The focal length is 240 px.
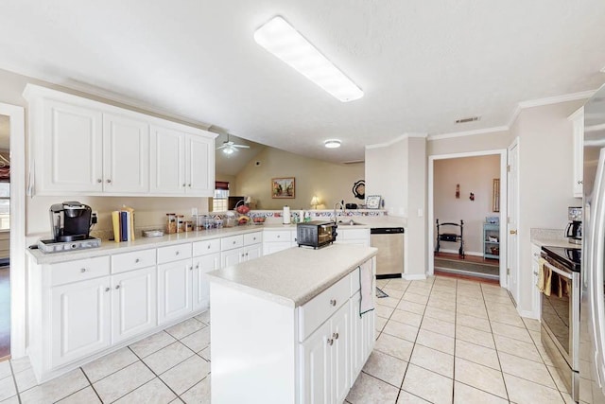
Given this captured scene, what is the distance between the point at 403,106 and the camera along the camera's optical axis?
2842 millimetres

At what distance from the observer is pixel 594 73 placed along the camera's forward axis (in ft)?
6.86

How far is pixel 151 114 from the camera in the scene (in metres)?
2.90

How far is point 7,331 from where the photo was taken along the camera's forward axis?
237 cm

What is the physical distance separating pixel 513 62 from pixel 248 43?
2085 millimetres

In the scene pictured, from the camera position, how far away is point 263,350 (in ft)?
3.81

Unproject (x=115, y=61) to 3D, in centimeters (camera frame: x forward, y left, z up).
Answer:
(189, 147, 111)

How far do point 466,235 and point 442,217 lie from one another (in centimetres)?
63

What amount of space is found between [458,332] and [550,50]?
8.22 feet

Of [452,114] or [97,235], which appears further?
[452,114]

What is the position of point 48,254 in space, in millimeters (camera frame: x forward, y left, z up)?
(1790, 1892, -395)

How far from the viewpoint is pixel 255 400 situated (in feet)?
3.90

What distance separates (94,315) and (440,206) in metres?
6.58

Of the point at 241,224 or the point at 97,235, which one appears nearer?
the point at 97,235

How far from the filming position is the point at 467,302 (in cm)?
308

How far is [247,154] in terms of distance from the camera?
8.32 m

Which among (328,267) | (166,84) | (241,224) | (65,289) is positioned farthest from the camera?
(241,224)

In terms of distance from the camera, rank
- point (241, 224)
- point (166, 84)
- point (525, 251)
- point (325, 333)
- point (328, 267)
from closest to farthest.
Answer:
point (325, 333) < point (328, 267) < point (166, 84) < point (525, 251) < point (241, 224)

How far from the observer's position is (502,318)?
8.73 ft

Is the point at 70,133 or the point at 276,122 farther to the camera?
the point at 276,122

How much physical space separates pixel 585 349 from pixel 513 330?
66.6 inches

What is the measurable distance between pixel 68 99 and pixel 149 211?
1319 mm

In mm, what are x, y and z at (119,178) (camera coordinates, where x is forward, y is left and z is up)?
(2375, 1809, 234)
